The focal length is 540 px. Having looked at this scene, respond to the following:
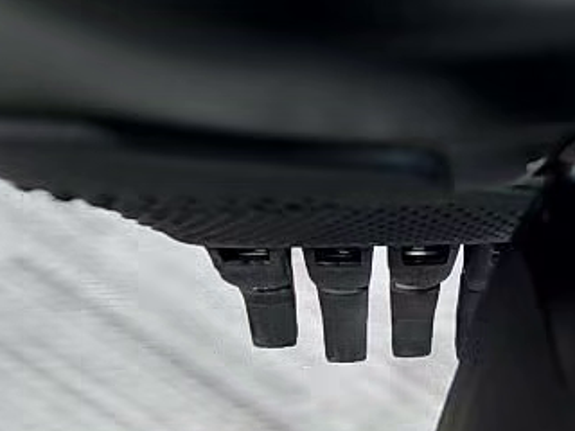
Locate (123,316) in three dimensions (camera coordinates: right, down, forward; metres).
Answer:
(-0.185, 0.119, 0.662)

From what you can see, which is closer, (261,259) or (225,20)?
(225,20)

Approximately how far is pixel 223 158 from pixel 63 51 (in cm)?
1.8

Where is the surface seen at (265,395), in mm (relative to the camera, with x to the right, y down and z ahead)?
(-27, 207, 618)

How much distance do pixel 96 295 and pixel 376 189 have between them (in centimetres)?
64.9

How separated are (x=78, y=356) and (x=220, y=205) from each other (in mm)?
647

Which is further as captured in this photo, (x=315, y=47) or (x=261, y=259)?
(x=261, y=259)

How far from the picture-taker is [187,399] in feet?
2.08

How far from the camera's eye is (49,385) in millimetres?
667

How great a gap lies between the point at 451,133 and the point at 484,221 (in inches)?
0.98

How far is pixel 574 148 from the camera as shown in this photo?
0.182 ft

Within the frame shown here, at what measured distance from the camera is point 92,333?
0.67 m

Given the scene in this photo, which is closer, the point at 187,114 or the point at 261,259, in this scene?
the point at 187,114

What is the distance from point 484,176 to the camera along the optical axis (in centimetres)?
6.4

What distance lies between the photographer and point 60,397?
2.173 ft

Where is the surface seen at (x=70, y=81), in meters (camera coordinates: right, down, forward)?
(-0.021, -0.013, 0.062)

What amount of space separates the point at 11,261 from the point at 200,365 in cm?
24.4

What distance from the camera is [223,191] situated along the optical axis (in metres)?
0.08

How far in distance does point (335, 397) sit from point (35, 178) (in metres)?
0.57

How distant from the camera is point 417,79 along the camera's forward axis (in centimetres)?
5.4

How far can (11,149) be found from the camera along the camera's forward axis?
71mm
